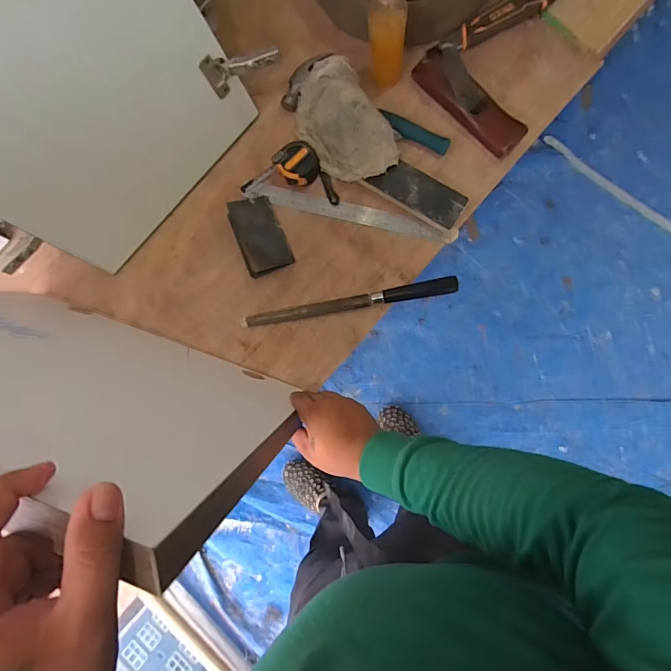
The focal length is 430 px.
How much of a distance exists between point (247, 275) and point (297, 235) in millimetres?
99

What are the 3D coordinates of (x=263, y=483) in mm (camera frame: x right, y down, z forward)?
(-208, 426, 1242)

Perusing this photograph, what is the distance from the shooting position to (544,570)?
1.048 ft

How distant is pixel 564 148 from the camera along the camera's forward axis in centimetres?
125.8

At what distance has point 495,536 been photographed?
1.141ft

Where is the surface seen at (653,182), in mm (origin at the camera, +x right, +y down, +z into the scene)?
(921, -442, 1248)

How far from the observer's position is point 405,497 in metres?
0.42

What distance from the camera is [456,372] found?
124.4 cm

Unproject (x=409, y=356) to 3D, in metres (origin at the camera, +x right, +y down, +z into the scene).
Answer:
(0.216, 0.060, 1.261)

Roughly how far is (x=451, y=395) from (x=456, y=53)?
870 mm

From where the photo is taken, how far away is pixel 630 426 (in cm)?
118.8

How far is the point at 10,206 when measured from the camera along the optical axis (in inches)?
22.15

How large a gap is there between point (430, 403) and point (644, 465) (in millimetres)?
593

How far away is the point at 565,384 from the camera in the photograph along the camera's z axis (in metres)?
1.21

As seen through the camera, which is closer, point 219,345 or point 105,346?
point 105,346

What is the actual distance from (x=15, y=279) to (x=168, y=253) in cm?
25.2

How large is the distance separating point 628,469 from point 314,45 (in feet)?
4.15

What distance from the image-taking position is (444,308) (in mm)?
1252

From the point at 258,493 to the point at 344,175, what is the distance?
3.090 ft

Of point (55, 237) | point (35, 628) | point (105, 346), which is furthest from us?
point (55, 237)

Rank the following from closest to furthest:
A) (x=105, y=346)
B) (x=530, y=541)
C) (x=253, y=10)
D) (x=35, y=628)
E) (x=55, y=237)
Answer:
(x=35, y=628) < (x=530, y=541) < (x=105, y=346) < (x=55, y=237) < (x=253, y=10)

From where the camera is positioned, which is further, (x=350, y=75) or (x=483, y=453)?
(x=350, y=75)

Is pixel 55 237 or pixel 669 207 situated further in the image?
pixel 669 207
